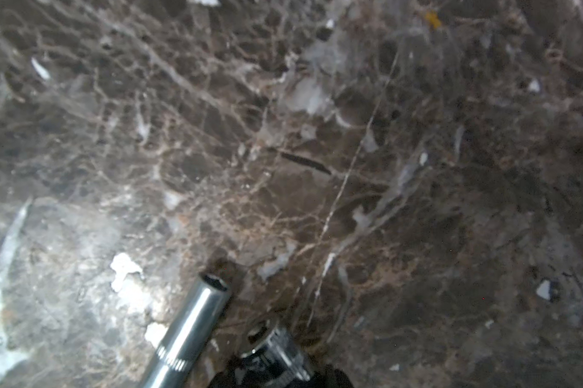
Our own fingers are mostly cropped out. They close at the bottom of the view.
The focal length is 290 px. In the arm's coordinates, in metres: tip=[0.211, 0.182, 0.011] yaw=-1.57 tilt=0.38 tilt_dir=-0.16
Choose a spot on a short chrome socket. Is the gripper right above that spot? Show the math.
Short chrome socket: pixel (278, 354)
Going straight down, the gripper lands at: (277, 380)
Offset right in the image: about 0.000 m
Offset up in the image: about 0.011 m
Image right, in the arm's axes = (cos(yaw), sin(yaw)) = (cos(-1.57), sin(-1.57)) = (0.001, -1.000)
Image up, in the arm's axes = (-sin(yaw), cos(yaw)) = (1.000, 0.001)
Move = offset right * image right + offset up * image up = 0.000 * (0.001, -1.000) + 0.011 * (1.000, 0.001) = (0.011, 0.000) m
Target = tip + move = (0.211, 0.182) + (0.011, 0.000) = (0.222, 0.182) m
Length of the move = sqrt(0.011^2 + 0.000^2) = 0.011 m
Lined up (within 0.02 m)? 0.011 < 0.02, so yes
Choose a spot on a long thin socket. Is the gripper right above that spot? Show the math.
Long thin socket: pixel (181, 354)
Going straight down, the gripper lands at: (277, 380)
Offset right in the image: about -0.029 m
Offset up in the image: about 0.013 m
Image right, in the arm's axes = (cos(yaw), sin(yaw)) = (cos(-1.57), sin(-1.57)) = (0.001, -1.000)
Image up, in the arm's axes = (-sin(yaw), cos(yaw)) = (1.000, 0.001)
Move = offset right * image right + offset up * image up = -0.029 * (0.001, -1.000) + 0.013 * (1.000, 0.001) = (0.013, 0.029) m
Target = tip + move = (0.211, 0.182) + (0.013, 0.029) = (0.224, 0.211) m
Length of the move = sqrt(0.013^2 + 0.029^2) = 0.032 m
Lined up (within 0.02 m)? 0.032 >= 0.02, so no
